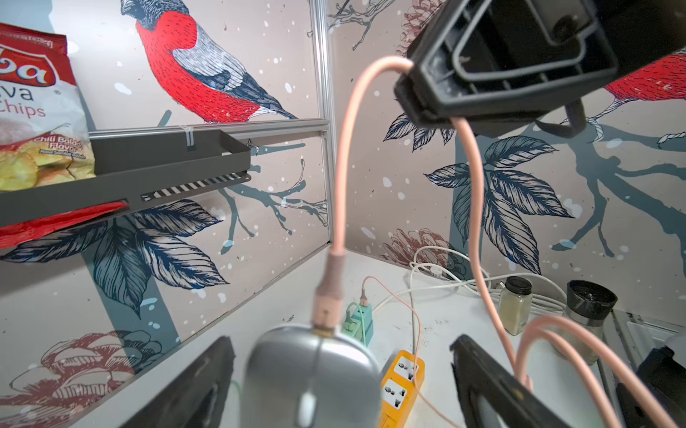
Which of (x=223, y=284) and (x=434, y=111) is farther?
(x=223, y=284)

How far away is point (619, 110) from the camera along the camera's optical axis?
444 mm

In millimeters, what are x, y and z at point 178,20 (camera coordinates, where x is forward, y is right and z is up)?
(487, -330, 359)

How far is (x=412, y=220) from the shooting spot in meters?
0.77

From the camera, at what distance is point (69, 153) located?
0.30m

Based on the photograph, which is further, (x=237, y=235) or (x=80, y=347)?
(x=237, y=235)

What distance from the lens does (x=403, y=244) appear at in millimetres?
814

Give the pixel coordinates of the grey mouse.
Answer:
(312, 370)

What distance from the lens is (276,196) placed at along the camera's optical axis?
0.74 metres

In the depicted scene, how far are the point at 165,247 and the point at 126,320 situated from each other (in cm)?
14.5

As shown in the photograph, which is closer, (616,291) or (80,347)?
(80,347)

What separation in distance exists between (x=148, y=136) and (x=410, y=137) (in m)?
0.60

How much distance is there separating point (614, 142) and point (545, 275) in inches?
12.12

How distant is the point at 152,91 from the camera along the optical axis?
1.540ft

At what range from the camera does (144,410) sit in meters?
0.06

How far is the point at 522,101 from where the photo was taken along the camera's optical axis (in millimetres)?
79

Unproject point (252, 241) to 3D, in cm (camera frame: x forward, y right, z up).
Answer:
(69.6, -25.6, -8.7)

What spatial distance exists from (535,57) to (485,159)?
22.68 inches

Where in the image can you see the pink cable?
[343, 167]
